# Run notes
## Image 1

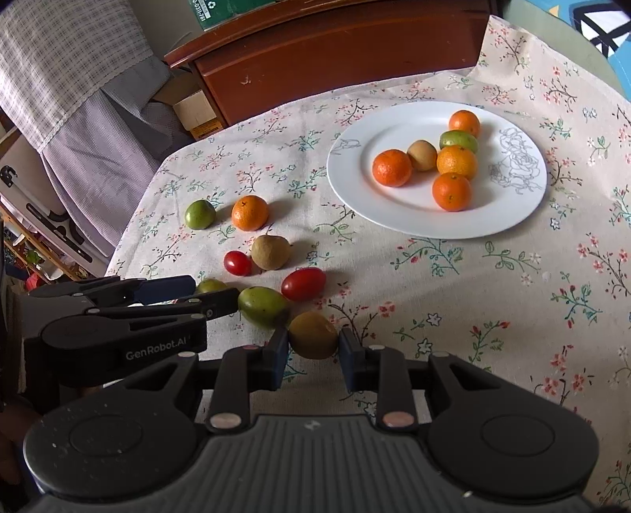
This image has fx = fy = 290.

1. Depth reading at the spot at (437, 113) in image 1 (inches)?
I'd say 10.7 in.
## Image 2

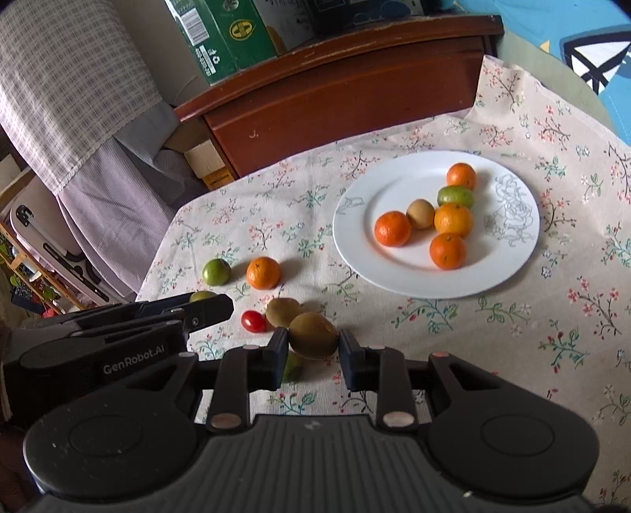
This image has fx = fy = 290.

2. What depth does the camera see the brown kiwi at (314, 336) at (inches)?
The brown kiwi at (314, 336) sits about 5.4 in away.
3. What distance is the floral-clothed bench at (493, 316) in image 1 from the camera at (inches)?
5.9 in from the camera.
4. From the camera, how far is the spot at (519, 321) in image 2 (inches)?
I'd estimate 6.7 in.
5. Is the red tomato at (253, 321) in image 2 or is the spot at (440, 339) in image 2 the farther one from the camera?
The red tomato at (253, 321) in image 2, I'd say.
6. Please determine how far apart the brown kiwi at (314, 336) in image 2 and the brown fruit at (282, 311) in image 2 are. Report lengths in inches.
Around 4.1 in, point to point.
